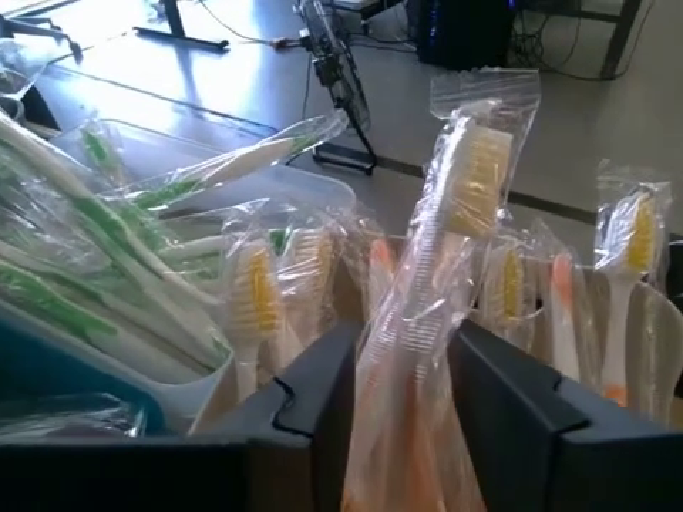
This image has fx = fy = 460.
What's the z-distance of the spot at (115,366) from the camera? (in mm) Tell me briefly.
I'd estimate 158 millimetres.

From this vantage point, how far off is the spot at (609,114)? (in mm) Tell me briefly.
It's roughly 2138 millimetres from the lens.

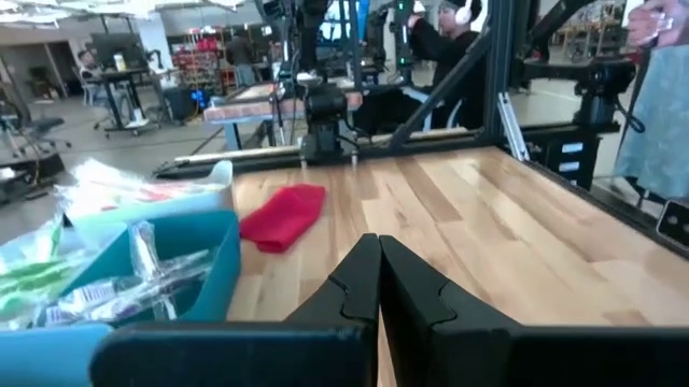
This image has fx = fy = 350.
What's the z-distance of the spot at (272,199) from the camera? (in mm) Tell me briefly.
I'd estimate 529 millimetres.

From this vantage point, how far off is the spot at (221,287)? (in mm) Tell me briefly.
It's roughly 334 millimetres from the lens.

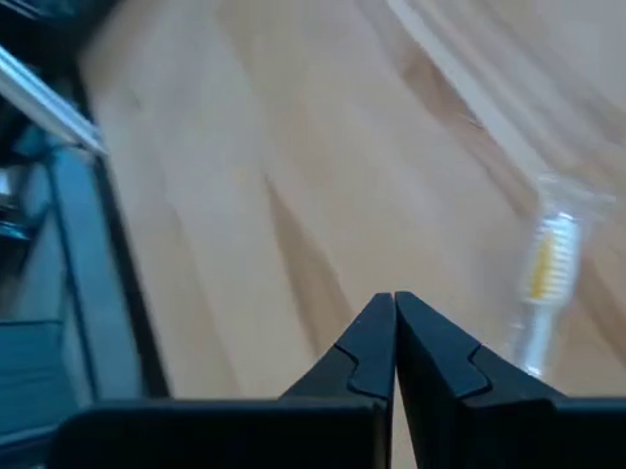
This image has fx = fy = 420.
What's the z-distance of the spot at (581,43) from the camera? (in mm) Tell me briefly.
I'd estimate 151 millimetres.

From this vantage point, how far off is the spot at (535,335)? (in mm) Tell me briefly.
It's roughly 147 millimetres from the lens.

